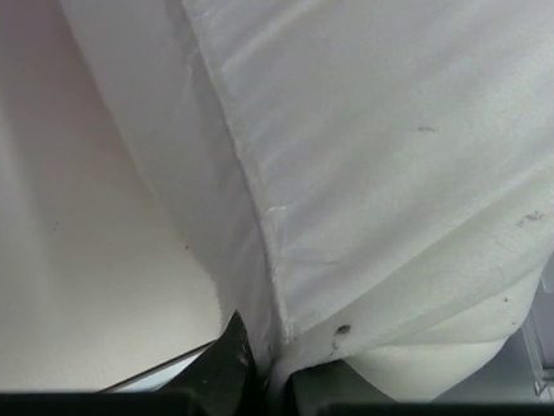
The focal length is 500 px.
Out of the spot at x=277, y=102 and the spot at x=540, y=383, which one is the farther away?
The spot at x=540, y=383
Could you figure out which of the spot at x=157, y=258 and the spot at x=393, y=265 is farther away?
The spot at x=157, y=258
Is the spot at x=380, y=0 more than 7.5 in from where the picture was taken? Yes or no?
No
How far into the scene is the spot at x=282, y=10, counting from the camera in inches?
3.8 in
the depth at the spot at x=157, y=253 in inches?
16.2 in
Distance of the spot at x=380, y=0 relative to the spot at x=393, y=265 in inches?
2.0 in
